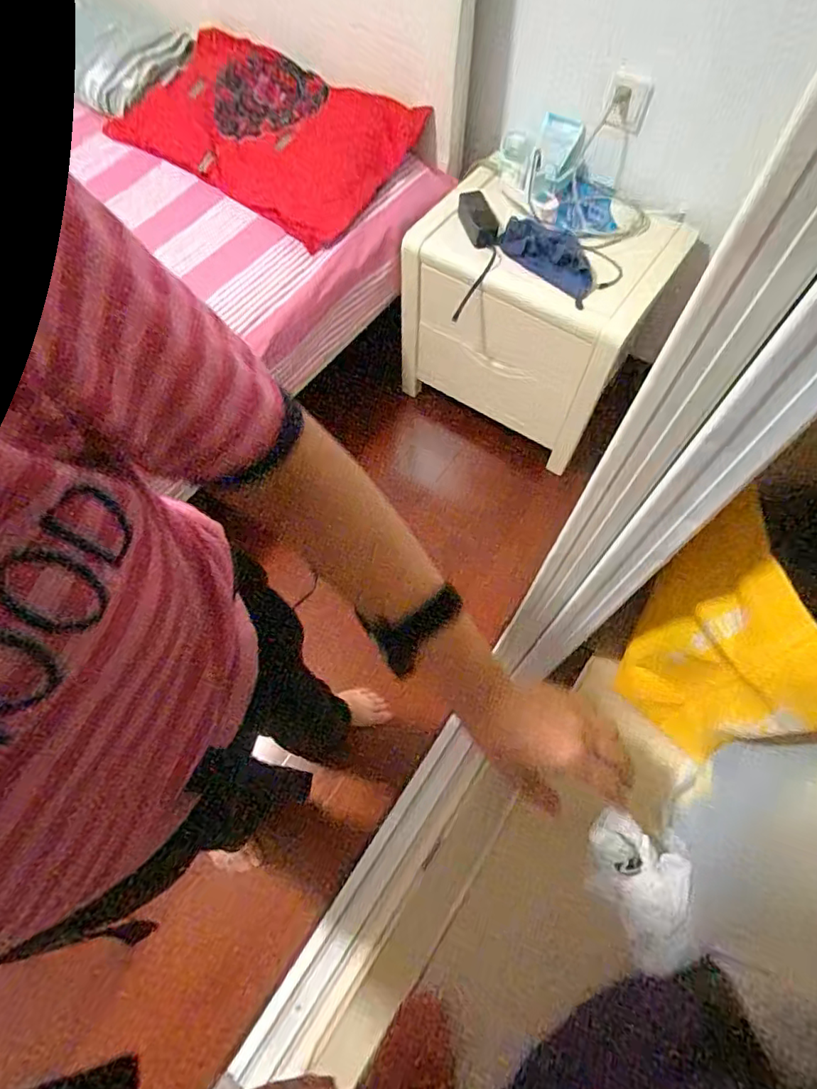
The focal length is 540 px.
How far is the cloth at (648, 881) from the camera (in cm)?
44.0
